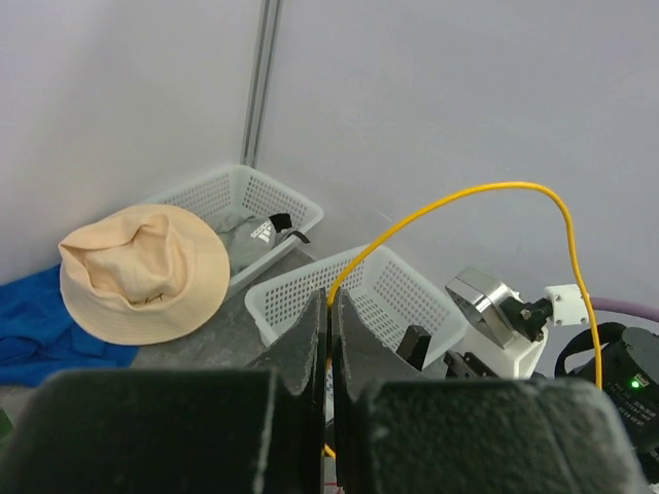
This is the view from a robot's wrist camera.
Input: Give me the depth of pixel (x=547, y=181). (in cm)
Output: 63.9 centimetres
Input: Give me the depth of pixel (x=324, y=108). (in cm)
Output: 80.9 centimetres
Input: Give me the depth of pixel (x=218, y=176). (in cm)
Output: 91.3 centimetres
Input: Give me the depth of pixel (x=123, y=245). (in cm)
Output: 63.2 centimetres
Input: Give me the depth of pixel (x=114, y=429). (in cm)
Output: 3.1 centimetres
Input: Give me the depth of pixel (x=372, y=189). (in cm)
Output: 82.5 centimetres
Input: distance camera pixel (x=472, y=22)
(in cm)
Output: 60.7 centimetres
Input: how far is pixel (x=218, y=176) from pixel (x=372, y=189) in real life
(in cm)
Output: 35.3 centimetres
